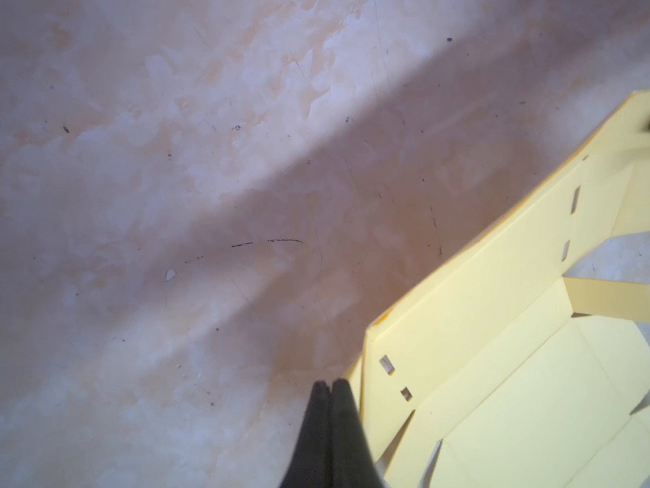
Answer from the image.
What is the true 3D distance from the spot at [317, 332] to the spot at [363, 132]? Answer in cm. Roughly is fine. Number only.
14

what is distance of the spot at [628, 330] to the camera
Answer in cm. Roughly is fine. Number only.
23

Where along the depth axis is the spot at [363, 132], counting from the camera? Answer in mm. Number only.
199

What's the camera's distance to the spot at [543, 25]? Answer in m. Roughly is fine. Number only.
0.22

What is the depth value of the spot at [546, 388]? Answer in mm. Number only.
217

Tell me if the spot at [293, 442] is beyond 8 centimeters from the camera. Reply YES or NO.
YES

